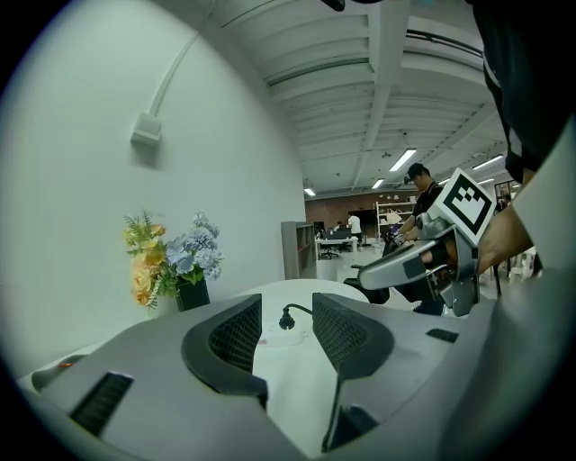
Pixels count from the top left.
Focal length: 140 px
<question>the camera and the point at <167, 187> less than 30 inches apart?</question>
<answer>Yes.</answer>
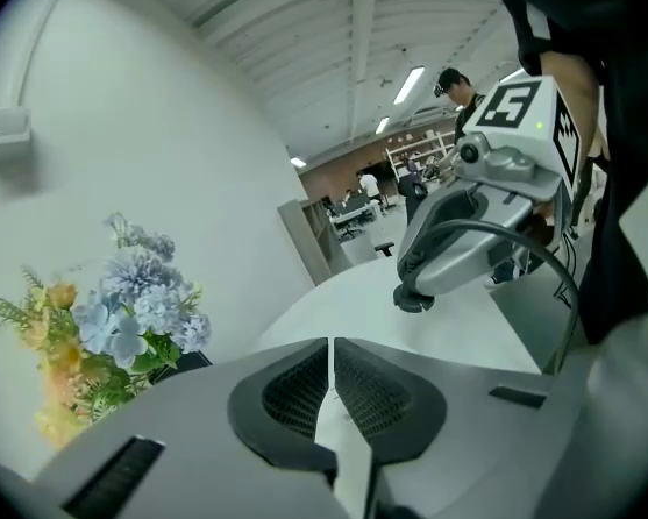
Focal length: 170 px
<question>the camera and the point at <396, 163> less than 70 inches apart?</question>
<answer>No.</answer>
